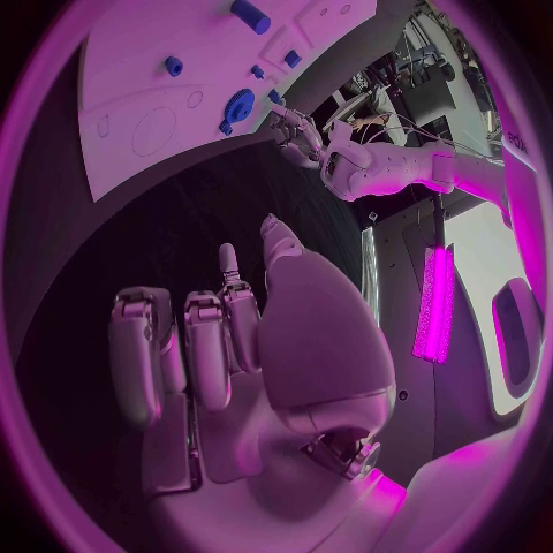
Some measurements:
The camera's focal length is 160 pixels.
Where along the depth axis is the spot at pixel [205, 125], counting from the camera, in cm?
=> Approx. 19.9 cm
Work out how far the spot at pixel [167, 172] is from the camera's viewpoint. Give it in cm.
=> Approx. 23.3 cm
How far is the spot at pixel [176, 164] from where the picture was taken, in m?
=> Approx. 0.240 m
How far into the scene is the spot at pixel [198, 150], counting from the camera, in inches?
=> Approx. 10.4 in
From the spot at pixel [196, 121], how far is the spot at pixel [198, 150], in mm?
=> Approx. 100 mm
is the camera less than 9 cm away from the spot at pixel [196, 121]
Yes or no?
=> No
